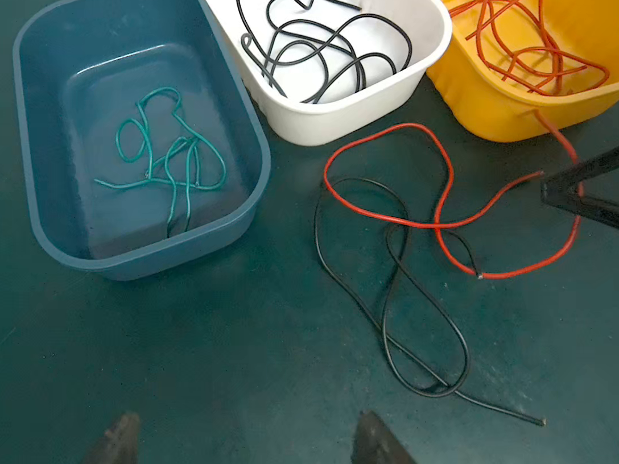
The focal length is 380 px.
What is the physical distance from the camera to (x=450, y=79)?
0.34m

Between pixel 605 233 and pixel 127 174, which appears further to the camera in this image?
pixel 605 233

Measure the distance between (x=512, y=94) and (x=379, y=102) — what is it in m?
0.09

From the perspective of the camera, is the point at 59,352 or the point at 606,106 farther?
the point at 606,106

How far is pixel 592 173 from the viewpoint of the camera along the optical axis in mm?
249

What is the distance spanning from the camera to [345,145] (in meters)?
0.34

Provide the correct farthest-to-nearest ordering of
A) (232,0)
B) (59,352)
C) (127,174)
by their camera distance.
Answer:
(232,0), (127,174), (59,352)

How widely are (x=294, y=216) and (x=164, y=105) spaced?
0.16 m

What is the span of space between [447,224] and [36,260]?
32.9 cm

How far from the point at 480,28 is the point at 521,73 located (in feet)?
0.19

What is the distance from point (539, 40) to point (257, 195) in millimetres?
345

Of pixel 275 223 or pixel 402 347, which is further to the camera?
pixel 275 223

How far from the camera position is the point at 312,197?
1.062ft

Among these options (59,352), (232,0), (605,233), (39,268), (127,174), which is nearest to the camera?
(59,352)

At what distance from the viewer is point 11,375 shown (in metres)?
0.24

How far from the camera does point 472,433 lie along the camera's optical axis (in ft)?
0.89

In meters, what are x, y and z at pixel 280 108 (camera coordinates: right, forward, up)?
(-0.023, 0.283, 0.087)

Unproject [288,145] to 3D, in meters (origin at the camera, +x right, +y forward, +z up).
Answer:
(-0.022, 0.340, 0.072)

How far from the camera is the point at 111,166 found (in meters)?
0.31

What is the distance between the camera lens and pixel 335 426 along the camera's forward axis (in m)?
0.26

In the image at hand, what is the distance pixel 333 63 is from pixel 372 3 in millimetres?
65

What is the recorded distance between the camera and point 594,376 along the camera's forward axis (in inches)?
11.66

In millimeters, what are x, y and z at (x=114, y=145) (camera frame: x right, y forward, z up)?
(-176, 316, 73)
